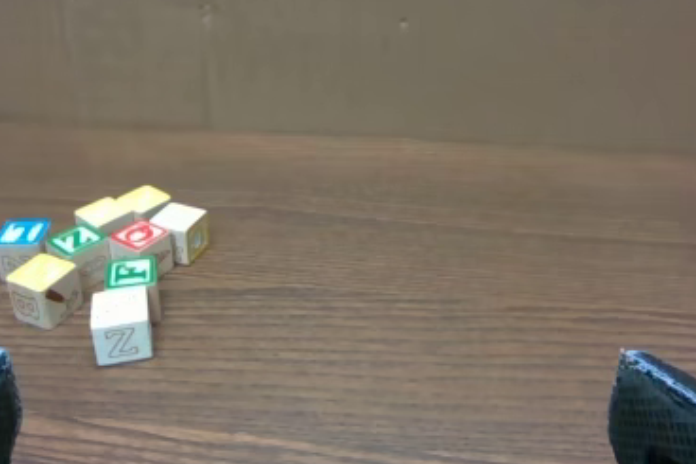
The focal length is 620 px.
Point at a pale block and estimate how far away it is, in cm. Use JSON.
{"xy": [120, 319], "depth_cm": 33.6}
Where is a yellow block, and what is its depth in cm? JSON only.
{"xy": [44, 267], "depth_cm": 37.9}
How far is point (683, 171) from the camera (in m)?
0.57
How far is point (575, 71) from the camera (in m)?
0.58
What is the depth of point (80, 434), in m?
0.30
